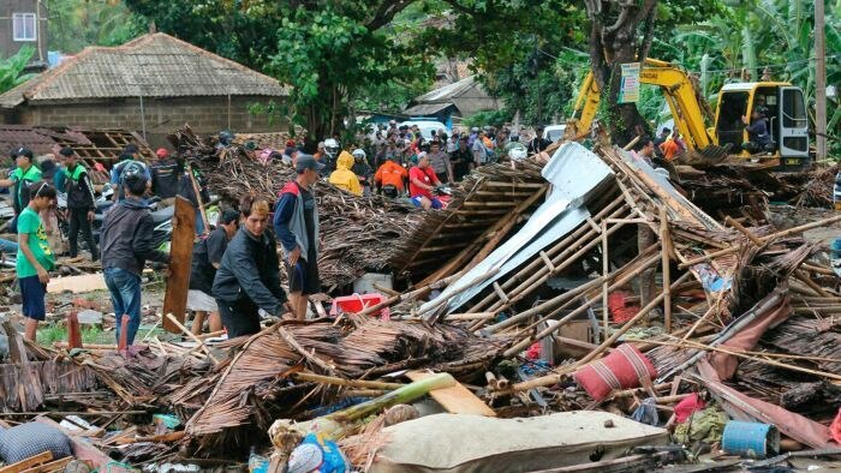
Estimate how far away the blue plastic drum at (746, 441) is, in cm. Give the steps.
Opposite edges: (721, 437), (779, 443)
Physical span ≈ 34.3 cm
Span in the image = √((779 − 721)² + (443 − 437)²) = 58 px
Focal length ≈ 1310 px
Depth = focal length × physical span / span in the image = 1310 × 34.3 / 58 = 774.7 cm
